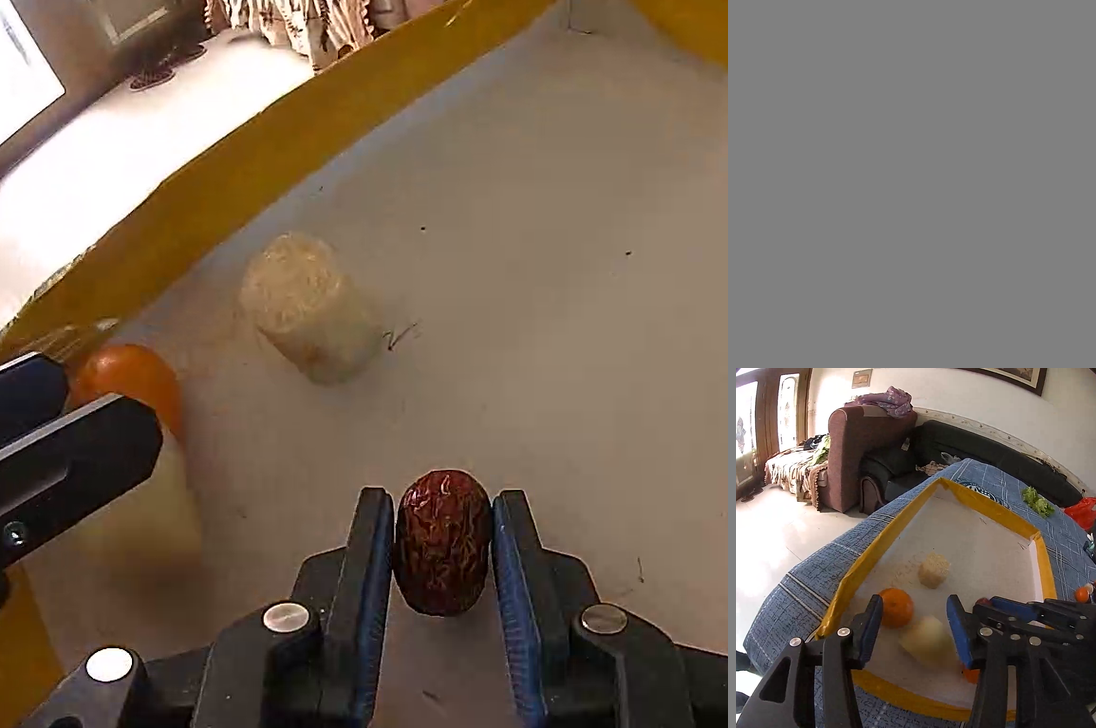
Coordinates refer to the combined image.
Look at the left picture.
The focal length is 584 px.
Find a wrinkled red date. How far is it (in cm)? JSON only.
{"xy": [443, 541], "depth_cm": 11.1}
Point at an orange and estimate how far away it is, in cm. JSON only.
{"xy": [132, 375], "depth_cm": 13.8}
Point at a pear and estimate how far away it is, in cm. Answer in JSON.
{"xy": [150, 517], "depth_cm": 13.0}
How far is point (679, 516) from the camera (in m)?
0.124
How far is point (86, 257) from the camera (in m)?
0.154
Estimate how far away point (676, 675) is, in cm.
6.3
